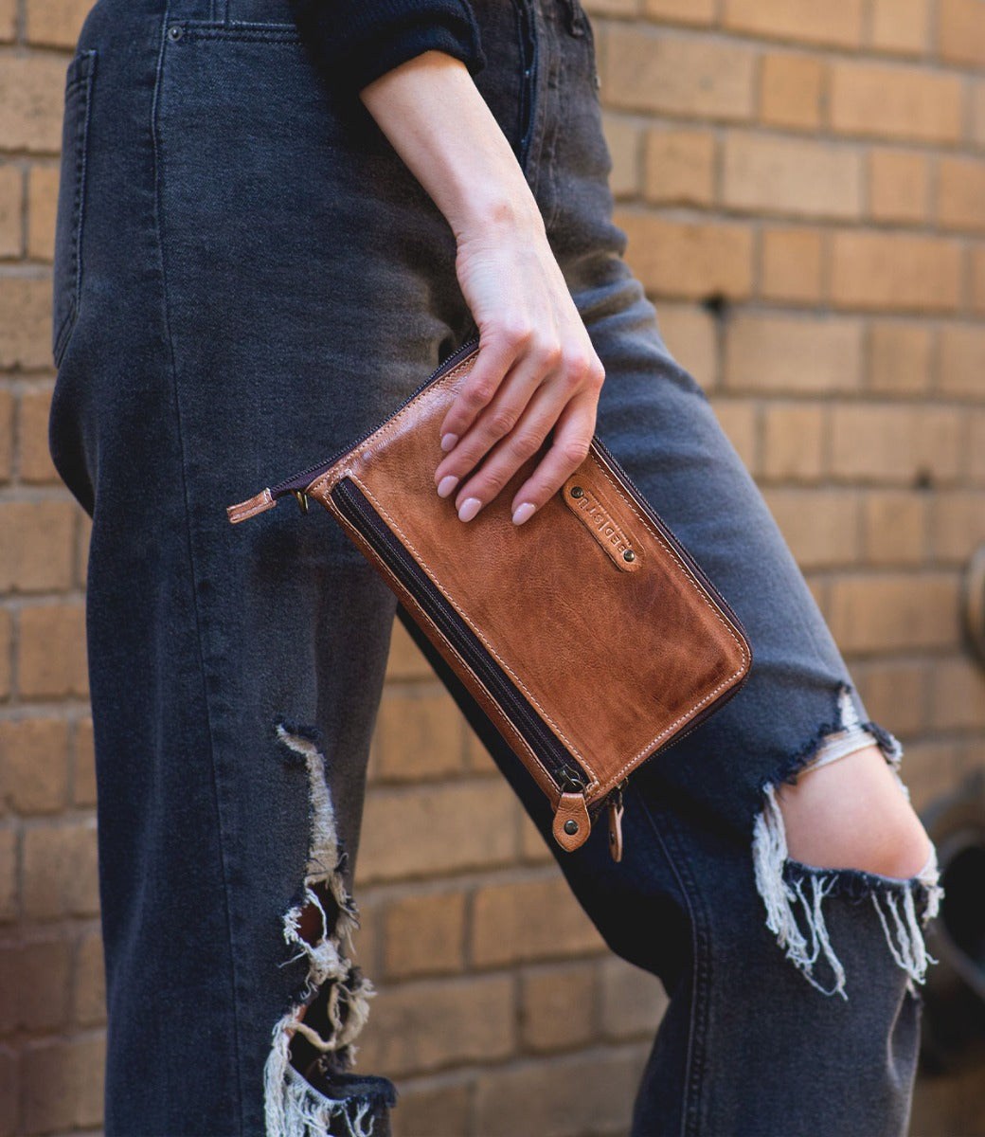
Between the tan leather wallet and the jeans back pocket, the one that would be longer end to end is the tan leather wallet.
From the lens, the tan leather wallet is about 95.4 cm away.
The span of the wallet zipper @ [460, 638] along its longest direction is 17.7 cm.
